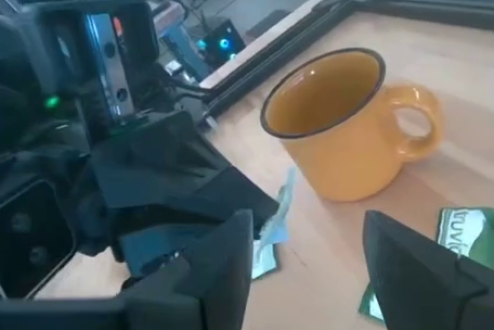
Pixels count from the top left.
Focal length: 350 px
[request] If I exchange the positions of the pale green packet at 467,230 and the mug, which way does the mug travel in this photo, right or left?
1) left
2) right
[reply] 2)
[request] If this photo were mirrored left-to-right, would the mug appear on the right or left of the pale green packet at 467,230?
1) left
2) right
[reply] 2)
